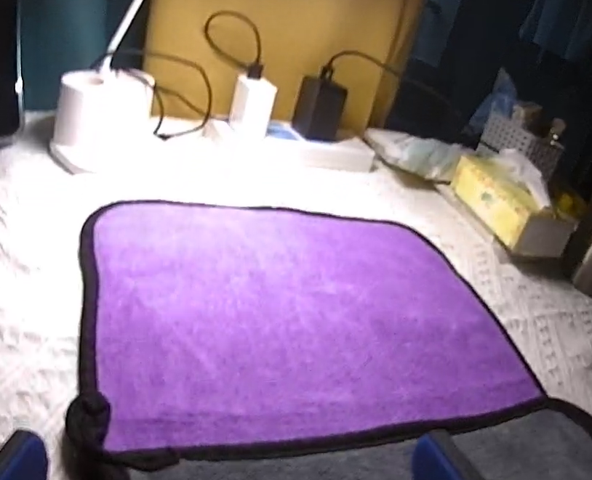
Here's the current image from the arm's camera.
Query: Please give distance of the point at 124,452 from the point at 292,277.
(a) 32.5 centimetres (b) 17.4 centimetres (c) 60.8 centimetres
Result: (b) 17.4 centimetres
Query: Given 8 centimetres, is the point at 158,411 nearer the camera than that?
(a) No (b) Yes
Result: (a) No
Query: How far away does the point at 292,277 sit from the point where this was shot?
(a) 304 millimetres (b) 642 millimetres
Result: (a) 304 millimetres
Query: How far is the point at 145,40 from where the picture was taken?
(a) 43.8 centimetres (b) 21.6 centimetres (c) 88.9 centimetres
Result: (a) 43.8 centimetres
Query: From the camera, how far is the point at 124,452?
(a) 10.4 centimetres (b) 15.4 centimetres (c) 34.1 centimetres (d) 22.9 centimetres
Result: (b) 15.4 centimetres
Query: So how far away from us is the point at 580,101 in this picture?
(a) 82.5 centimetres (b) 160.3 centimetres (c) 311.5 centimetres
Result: (b) 160.3 centimetres
